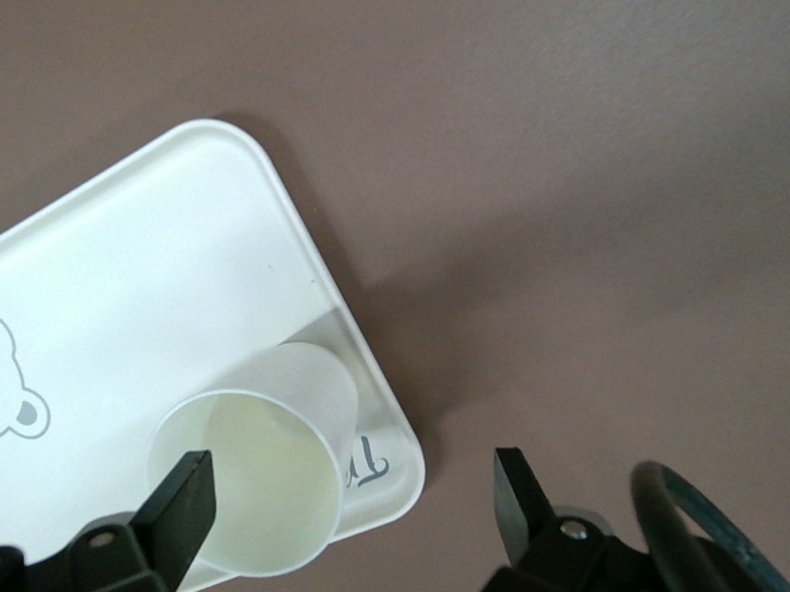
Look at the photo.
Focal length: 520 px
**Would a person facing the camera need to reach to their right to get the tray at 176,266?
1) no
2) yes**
2

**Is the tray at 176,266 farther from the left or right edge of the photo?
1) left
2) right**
2

